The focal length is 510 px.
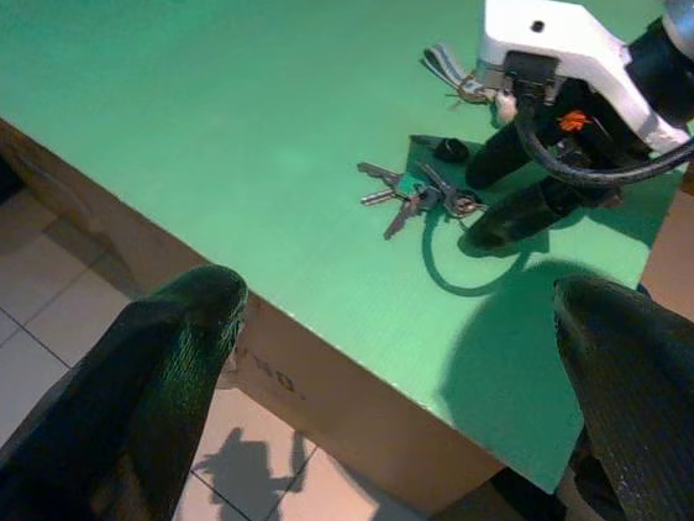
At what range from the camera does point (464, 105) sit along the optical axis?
353mm

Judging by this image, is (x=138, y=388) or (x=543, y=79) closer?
(x=138, y=388)

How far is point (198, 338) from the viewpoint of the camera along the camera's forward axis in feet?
0.257

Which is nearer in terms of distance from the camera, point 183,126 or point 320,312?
point 320,312

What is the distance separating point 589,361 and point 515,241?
19.9 cm

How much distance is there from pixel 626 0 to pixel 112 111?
447 millimetres

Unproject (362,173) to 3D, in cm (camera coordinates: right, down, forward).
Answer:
(1.0, -5.5, 31.6)

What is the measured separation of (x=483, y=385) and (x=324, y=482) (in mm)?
555

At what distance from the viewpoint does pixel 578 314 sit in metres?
0.089

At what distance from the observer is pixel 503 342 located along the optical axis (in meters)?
0.260

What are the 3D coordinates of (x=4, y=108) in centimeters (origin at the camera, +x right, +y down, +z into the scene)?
(-23.3, -10.4, 33.6)

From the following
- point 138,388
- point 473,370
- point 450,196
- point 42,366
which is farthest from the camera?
point 42,366

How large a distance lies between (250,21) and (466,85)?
0.603 feet

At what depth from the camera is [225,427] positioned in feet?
2.489

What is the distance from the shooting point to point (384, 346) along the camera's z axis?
257 mm

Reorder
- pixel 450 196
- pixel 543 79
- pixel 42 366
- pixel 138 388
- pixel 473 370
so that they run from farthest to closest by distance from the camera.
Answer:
pixel 42 366
pixel 450 196
pixel 473 370
pixel 543 79
pixel 138 388

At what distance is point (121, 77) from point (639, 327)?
0.380 m

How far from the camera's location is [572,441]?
0.234 meters

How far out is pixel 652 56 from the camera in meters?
0.206

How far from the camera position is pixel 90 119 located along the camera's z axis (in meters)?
0.334

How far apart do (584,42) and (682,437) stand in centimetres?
18.8

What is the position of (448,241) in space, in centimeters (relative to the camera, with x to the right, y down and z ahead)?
(5.9, -1.1, 29.1)

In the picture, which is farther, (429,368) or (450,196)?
(450,196)
